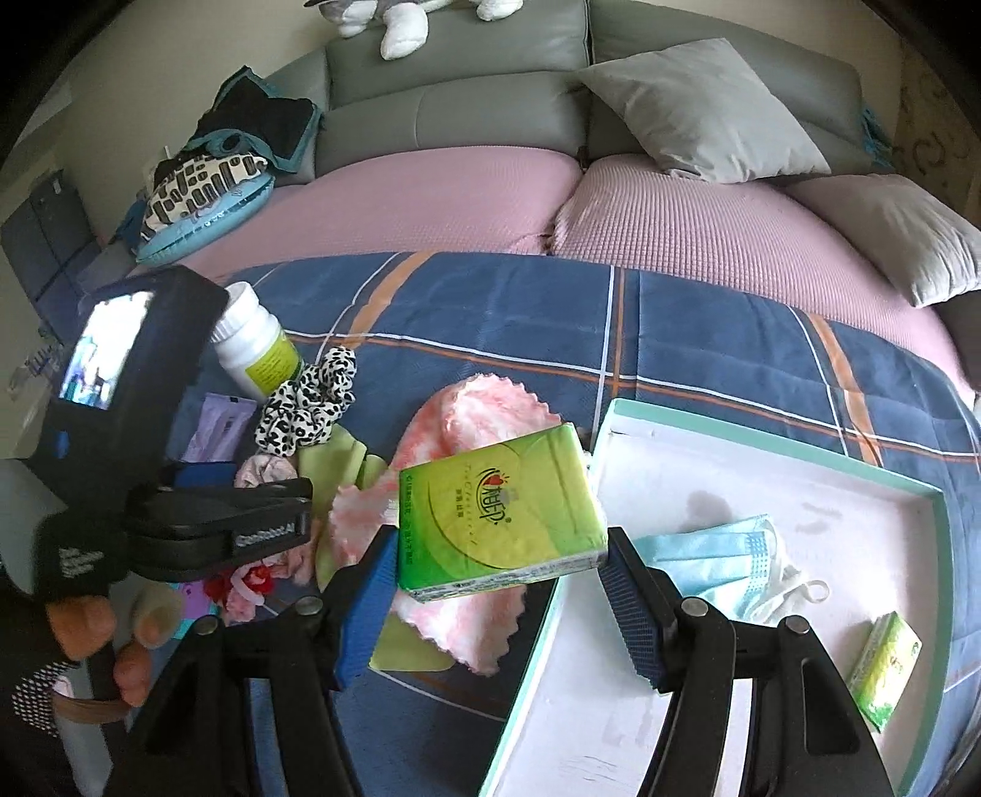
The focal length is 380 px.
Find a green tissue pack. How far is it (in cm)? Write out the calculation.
Position in the image: (509, 513)
Edge pixels: (398, 546), (590, 492)
Apparent size = √((590 − 398)² + (546 − 492)²) = 199 px
Real size ≈ 5.9 cm
Depth = focal length × real size / apparent size = 380 × 5.9 / 199 = 11.3 cm
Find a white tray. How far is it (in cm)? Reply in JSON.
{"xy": [659, 482], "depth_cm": 19.6}
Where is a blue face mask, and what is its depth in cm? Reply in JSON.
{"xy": [737, 566], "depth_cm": 14.0}
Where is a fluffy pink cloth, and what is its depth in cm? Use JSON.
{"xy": [482, 411], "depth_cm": 21.0}
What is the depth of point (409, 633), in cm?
16.3
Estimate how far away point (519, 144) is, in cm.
67.6
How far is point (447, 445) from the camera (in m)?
0.201
